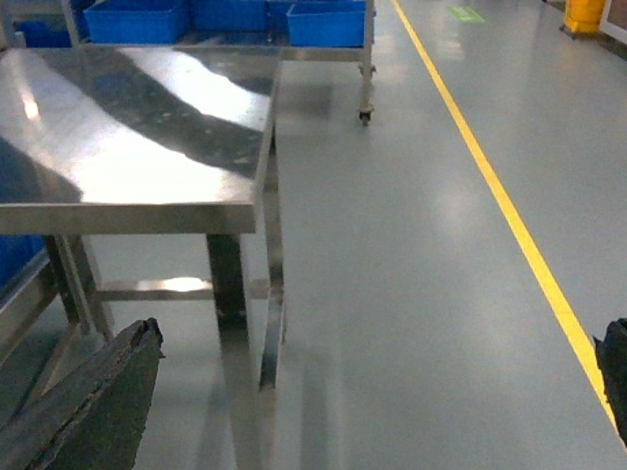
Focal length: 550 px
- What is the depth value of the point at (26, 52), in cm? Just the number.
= 105.3
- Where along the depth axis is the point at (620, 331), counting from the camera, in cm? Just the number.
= 9.4
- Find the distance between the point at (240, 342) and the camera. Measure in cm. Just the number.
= 68.6
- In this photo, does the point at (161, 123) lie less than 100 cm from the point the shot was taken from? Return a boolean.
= true
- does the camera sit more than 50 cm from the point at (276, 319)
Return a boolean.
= true
